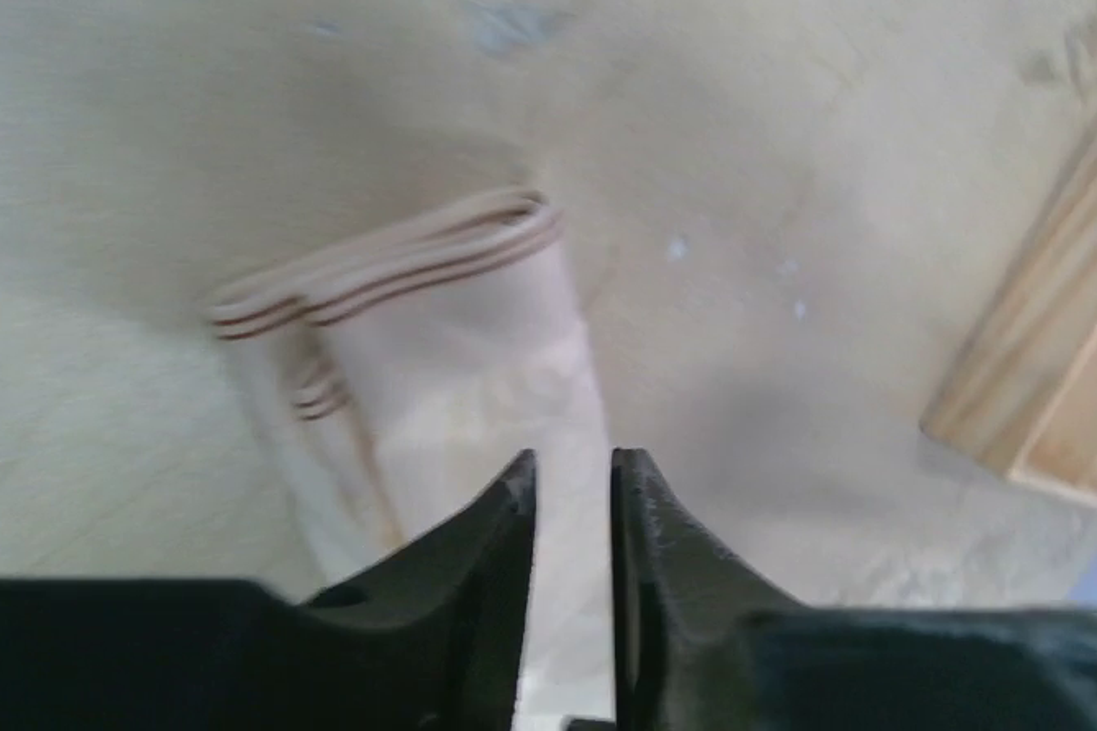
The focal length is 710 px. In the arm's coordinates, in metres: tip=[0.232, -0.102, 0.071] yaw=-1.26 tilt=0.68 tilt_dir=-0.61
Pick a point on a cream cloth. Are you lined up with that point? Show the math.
Cream cloth: pixel (404, 341)
Spot straight below the gripper: (492, 371)
Gap right in the image ≈ -0.022 m
Gap up in the image ≈ 0.014 m
Image right, in the arm's axes = (cos(yaw), sin(yaw)) = (cos(-1.26), sin(-1.26)) = (0.306, -0.952)
Image up, in the arm's axes = (-sin(yaw), cos(yaw)) = (0.952, 0.306)
Move = gap right · image right + gap up · image up = -0.022 · (0.306, -0.952) + 0.014 · (0.952, 0.306) = (0.007, 0.025) m
Target = tip + move = (0.232, -0.102) + (0.007, 0.025) = (0.239, -0.077) m
Length of the move = √(0.007² + 0.025²) = 0.026 m
Lined up (within 0.02 m)? 0.026 ≥ 0.02, so no
